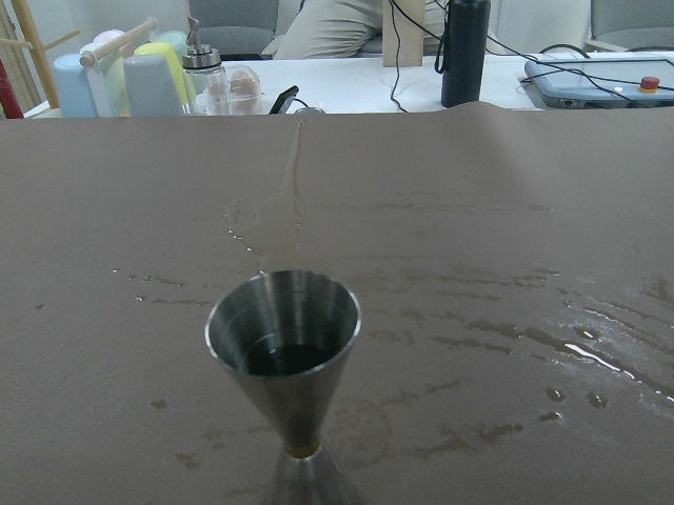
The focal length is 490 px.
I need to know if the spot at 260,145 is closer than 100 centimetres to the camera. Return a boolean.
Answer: True
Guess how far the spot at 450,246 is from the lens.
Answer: That's 37.7 centimetres.
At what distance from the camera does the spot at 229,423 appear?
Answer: The spot at 229,423 sits about 25.5 centimetres away.
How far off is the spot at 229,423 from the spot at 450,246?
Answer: 21.0 centimetres or so.
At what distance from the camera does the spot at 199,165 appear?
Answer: Close to 51.3 centimetres.
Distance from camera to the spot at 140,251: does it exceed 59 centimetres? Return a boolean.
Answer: False
